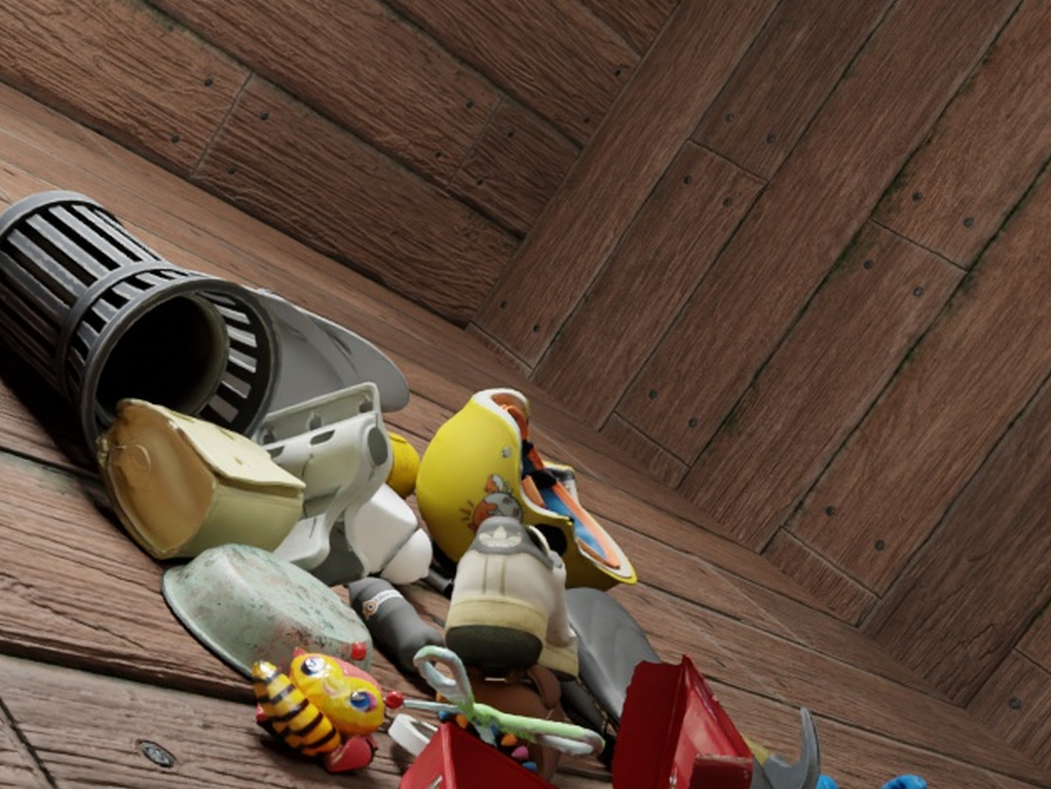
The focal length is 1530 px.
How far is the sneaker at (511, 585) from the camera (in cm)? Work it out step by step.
Edge pixels: (506, 515), (506, 673)
Physical size across the view ≈ 11.6 cm
Size in pixels = 673 - 515 = 158 px
Depth = focal length * physical size / size in pixels = 1530 * 11.6 / 158 = 112.3 cm
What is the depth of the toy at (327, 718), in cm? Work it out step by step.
Edge pixels: (250, 671), (376, 746)
Physical size across the view ≈ 8.4 cm
Size in pixels = sqrt((376 - 250)^2 + (746 - 671)^2) = 147 px
Depth = focal length * physical size / size in pixels = 1530 * 8.4 / 147 = 87.4 cm
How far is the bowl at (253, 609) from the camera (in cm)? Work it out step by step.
Edge pixels: (173, 614), (349, 604)
Physical size across the view ≈ 11.3 cm
Size in pixels = sqrt((349 - 173)^2 + (614 - 604)^2) = 176 px
Depth = focal length * physical size / size in pixels = 1530 * 11.3 / 176 = 98.2 cm
